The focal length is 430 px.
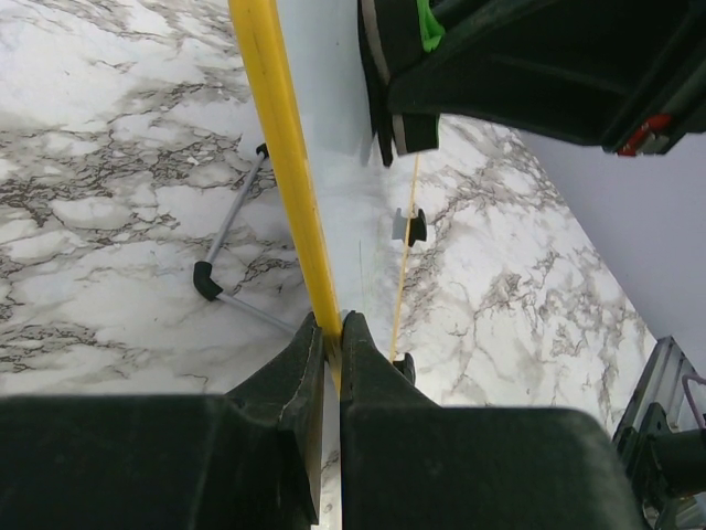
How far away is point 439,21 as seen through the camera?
0.14m

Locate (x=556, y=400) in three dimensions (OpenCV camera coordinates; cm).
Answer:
(21.2, 13.7, 45.2)

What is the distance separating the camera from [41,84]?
0.27 meters

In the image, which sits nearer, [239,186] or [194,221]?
[194,221]

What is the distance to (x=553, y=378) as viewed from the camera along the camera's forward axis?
0.47 metres

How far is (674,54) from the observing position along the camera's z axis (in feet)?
0.40

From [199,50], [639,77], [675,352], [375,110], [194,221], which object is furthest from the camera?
[675,352]

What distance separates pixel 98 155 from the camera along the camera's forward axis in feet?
0.88

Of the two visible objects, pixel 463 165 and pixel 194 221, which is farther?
pixel 463 165

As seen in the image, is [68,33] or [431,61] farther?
[68,33]

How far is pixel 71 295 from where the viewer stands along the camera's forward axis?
0.738ft

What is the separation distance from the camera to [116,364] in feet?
0.73

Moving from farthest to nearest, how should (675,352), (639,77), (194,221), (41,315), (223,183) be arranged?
(675,352), (223,183), (194,221), (41,315), (639,77)

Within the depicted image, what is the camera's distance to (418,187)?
480 mm

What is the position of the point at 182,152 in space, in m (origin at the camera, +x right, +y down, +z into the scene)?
(-0.125, -0.084, 0.309)

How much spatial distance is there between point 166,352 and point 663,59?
252 mm

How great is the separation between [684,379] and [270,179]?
2.439ft

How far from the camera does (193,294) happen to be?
0.872 ft

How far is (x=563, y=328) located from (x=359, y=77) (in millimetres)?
486

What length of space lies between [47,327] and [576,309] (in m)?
0.58

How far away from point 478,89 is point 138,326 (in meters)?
0.21

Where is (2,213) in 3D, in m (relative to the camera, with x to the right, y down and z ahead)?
(-0.184, -0.030, 0.223)

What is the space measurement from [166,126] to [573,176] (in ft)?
2.26
